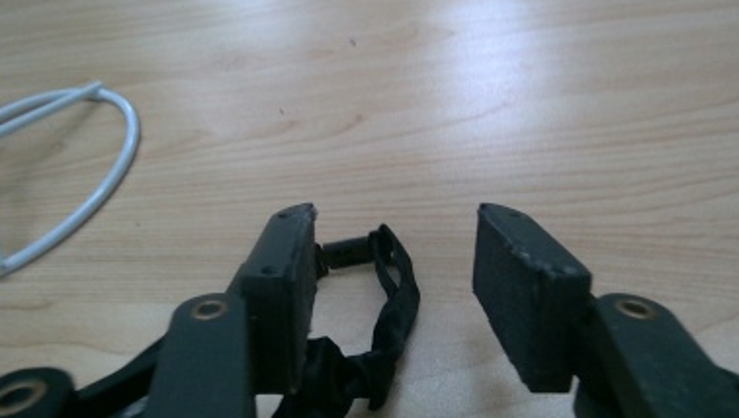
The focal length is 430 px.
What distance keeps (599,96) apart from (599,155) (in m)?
0.03

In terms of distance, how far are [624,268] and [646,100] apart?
0.08 m

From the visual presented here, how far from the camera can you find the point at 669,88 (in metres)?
0.18

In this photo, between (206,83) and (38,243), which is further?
(206,83)

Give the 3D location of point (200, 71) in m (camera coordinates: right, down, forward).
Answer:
(-0.100, -0.082, 0.250)

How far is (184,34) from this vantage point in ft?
0.93

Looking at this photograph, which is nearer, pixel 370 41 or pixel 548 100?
pixel 548 100

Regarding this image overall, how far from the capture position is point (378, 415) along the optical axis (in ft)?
0.40

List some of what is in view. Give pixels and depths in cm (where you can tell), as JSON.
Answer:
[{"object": "ring", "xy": [45, 178]}, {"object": "strap", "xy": [397, 309], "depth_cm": 12.9}]

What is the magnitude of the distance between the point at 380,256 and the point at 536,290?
0.248 ft

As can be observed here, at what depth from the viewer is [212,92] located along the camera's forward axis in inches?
9.22

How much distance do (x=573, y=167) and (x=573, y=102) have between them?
37 millimetres

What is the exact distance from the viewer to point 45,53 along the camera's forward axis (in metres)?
0.30

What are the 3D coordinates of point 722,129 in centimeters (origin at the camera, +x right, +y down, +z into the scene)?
(13.2, -3.0, 16.0)

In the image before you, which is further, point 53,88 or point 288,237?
point 53,88

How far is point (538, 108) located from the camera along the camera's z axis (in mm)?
183

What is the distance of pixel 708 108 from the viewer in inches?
6.61

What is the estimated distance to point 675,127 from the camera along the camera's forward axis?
165mm
